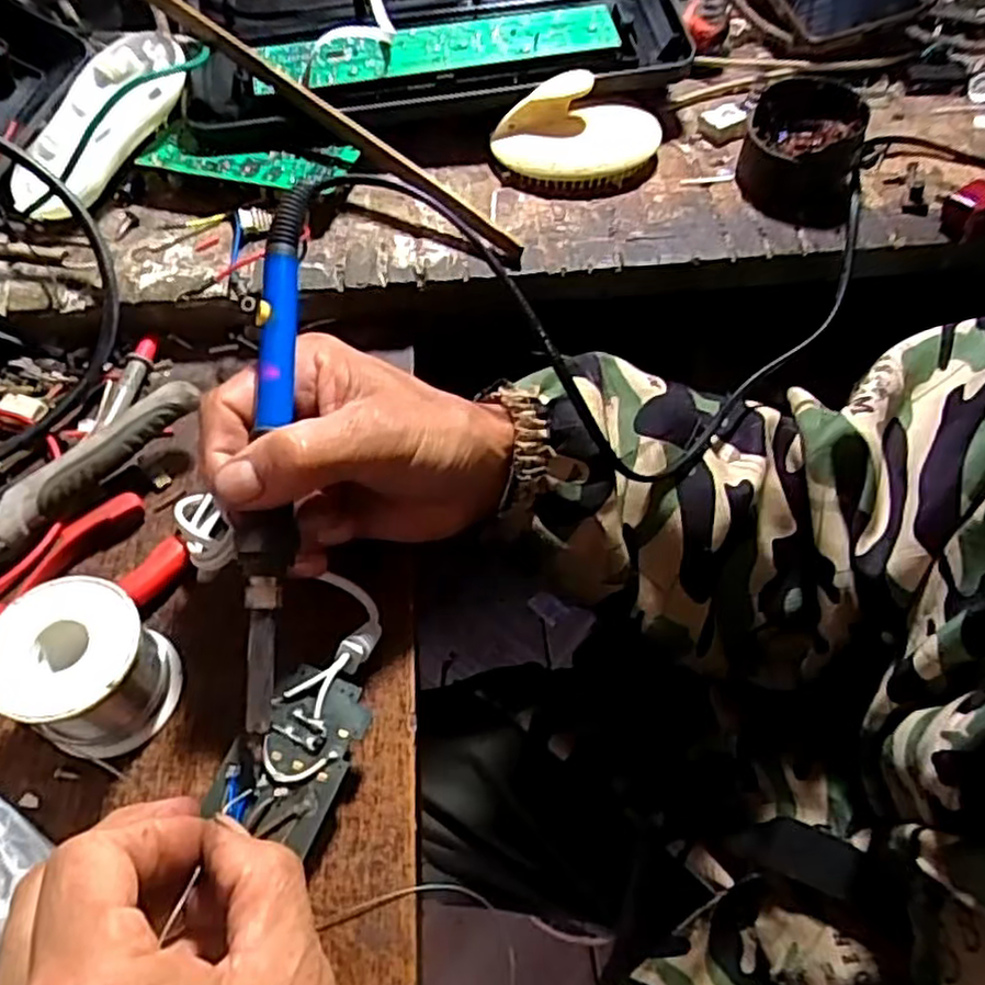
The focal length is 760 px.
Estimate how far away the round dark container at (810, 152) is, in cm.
41.2
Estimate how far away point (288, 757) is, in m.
0.264
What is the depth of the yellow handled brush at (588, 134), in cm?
41.9
